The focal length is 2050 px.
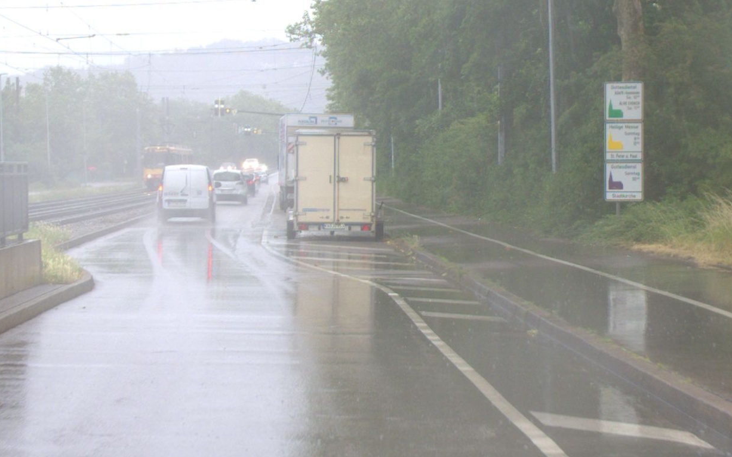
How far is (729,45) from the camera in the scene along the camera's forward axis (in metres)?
39.2

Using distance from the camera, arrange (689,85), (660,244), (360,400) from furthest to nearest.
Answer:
(360,400)
(689,85)
(660,244)

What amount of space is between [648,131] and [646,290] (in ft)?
9.94

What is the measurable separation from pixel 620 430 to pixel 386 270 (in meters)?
10.2

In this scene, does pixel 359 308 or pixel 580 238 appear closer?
pixel 580 238

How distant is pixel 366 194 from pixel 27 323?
28.5 meters

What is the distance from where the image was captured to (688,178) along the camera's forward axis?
129 feet

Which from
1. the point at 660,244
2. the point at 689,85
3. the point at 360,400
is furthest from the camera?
the point at 360,400

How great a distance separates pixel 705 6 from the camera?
45.2 m

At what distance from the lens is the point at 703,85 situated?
39.9m

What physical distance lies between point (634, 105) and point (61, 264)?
53.8 feet

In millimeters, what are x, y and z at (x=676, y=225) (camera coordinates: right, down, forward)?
(5562, -64, 36907)

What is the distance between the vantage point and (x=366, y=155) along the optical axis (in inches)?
1889

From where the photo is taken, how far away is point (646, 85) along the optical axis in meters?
39.2

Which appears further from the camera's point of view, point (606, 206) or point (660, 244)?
point (606, 206)

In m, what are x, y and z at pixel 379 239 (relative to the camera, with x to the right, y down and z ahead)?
(0.31, 0.26, 47.90)

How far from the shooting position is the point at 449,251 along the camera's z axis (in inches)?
1477

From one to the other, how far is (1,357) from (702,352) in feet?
80.5

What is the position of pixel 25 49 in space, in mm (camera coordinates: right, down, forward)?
(-4880, -2555, 29148)

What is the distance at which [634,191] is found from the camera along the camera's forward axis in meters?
39.3

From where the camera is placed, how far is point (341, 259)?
4807 centimetres

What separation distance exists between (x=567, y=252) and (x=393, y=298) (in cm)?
930

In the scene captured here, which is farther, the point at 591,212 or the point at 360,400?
the point at 360,400
